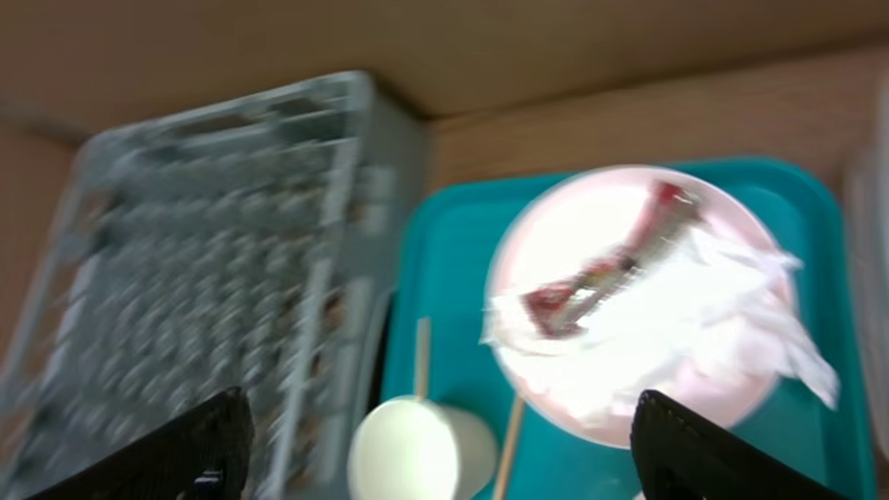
To line the gripper up with the cup in its own frame, it must move 5.9 inches down.
To be level with the white napkin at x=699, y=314, the gripper must still advance 6.7 inches.
Centering the tool tip on the white napkin calls for a sideways translation of 6.4 inches to the right.
The arm's lateral step to align the jaws with the cup is 0.4 inches to the left.
For the fingertips to be even with the cup, the arm must advance 4.9 inches.
